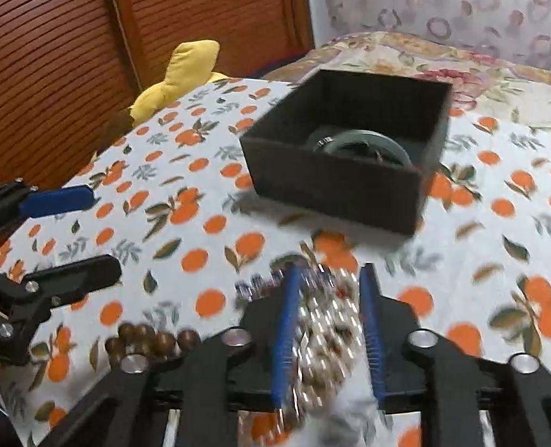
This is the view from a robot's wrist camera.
Question: Estimate the camera's range to the surface at (542, 173).
Answer: 21 centimetres

Question: Between the flowered bedspread at (495, 80) and the surface at (370, 157), what's the distance?
Answer: 100 centimetres

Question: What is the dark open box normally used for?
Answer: Holding or storing things

Question: The flowered bedspread at (495, 80) nearer to the lens than the surface at (483, 297)? Yes or no?
Answer: no

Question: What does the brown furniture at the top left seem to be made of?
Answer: It seems to be made of wood.

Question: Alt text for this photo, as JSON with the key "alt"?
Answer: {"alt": "A dark open box and a beaded item on a white cloth with an orange floral print, seen past black gripper parts"}

